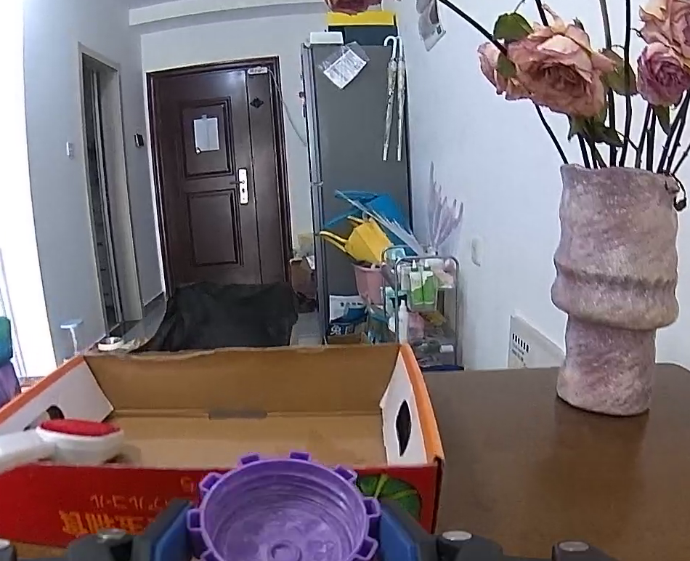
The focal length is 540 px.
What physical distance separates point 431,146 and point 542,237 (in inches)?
51.33

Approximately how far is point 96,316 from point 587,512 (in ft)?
11.441

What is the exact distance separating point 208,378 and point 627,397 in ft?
1.385

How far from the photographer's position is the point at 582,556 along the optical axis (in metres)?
0.079

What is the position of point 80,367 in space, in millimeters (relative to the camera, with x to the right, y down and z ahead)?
(-265, 81, 493)

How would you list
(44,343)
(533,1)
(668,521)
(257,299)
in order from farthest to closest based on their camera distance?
(44,343) > (257,299) > (533,1) > (668,521)

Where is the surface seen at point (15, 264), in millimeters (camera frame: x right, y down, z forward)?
(-1731, -154, 2504)

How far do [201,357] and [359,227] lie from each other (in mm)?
2272

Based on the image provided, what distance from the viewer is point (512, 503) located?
0.355m

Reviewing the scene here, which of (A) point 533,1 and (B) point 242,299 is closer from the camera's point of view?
(A) point 533,1

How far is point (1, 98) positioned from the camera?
234.3 centimetres

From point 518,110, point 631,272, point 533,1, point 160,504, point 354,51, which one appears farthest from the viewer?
point 354,51

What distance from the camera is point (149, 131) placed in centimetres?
457.7

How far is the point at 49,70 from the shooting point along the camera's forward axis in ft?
8.787

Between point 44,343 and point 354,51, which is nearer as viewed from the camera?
point 44,343

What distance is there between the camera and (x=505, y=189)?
158.6 centimetres

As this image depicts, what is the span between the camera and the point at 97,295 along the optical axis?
132.54 inches

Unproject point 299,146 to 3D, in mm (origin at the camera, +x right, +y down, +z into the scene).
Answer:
(-378, -1198, 4702)

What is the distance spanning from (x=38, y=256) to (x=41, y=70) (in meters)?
1.106

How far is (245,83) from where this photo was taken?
458.6cm

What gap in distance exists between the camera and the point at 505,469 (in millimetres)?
405

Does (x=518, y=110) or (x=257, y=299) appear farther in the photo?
(x=257, y=299)

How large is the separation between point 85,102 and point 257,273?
7.179 ft
